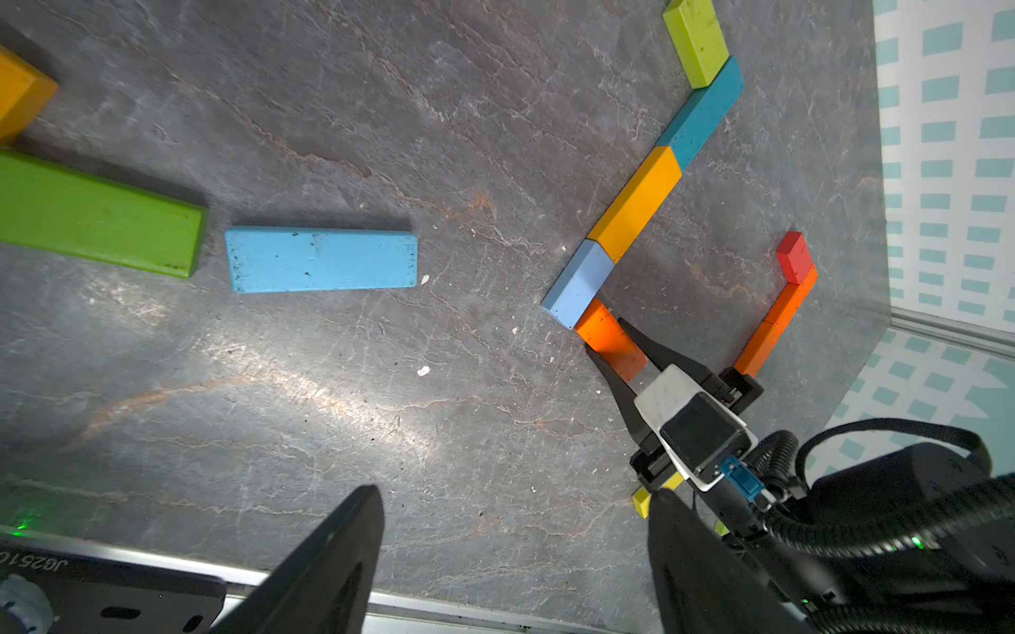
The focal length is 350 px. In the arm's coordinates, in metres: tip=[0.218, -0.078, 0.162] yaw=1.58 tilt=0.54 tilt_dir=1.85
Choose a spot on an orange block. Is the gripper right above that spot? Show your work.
Orange block: at (611, 342)
Spot straight below the gripper: (389, 321)
Offset right in the image: about 0.173 m
Offset up in the image: about -0.045 m
Image right, in the arm's axes = (cos(yaw), sin(yaw)) = (cos(1.58), sin(1.58)) = (-0.009, 1.000)
Image up, in the arm's axes = (-sin(yaw), cos(yaw)) = (-1.000, -0.009)
Move = offset right * image right + offset up * image up = 0.173 * (-0.009, 1.000) + (-0.045) * (-1.000, -0.009) = (0.043, 0.173) m
New position = tip + move = (0.218, -0.078) + (0.043, 0.173) = (0.261, 0.095) m
Distance to move = sqrt(0.043^2 + 0.173^2) = 0.178 m
Lined up (within 0.02 m)? 0.178 >= 0.02, so no
